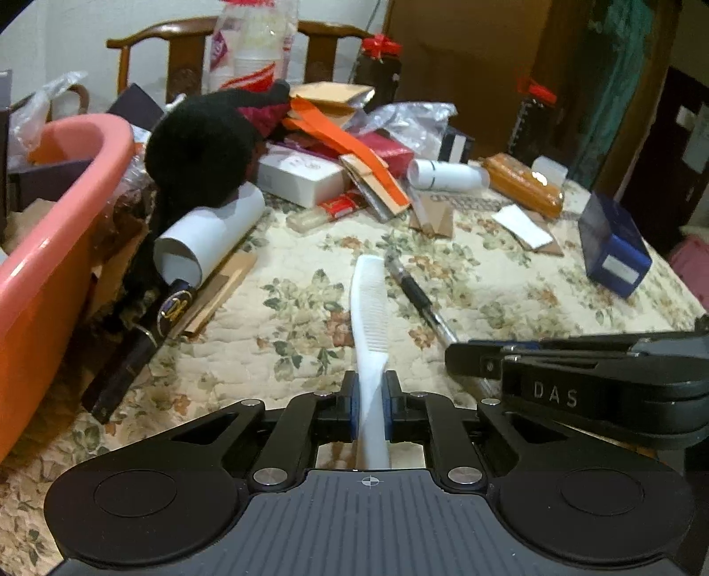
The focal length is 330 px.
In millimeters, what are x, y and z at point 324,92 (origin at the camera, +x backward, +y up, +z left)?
(-342, 252, 54)

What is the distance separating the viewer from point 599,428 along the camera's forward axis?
0.075 meters

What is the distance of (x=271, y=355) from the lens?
180 mm

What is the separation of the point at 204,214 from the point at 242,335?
0.276ft

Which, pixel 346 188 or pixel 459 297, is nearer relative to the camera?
pixel 459 297

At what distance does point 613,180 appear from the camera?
3.506 feet

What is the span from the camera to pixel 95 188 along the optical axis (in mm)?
90

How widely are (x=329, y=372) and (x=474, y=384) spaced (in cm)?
8.8

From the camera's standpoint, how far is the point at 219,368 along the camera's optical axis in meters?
0.166

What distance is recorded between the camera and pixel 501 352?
149 millimetres

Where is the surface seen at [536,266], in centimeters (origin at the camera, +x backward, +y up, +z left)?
(-30.1, 3.3, -16.9)

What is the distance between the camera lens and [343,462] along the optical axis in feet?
0.469

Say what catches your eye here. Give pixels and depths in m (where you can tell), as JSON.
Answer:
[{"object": "orange-pink tub", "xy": [53, 247]}, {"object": "white paper roll", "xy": [208, 234], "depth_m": 0.188}, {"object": "blue box", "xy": [613, 247], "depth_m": 0.272}, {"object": "white tube", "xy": [448, 175], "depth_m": 0.357}, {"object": "white comb", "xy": [368, 305], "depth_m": 0.210}]

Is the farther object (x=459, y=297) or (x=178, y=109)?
(x=459, y=297)

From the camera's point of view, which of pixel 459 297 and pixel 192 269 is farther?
pixel 459 297

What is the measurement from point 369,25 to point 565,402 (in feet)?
4.992

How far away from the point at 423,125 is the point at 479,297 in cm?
25.4

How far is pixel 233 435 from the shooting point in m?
0.074
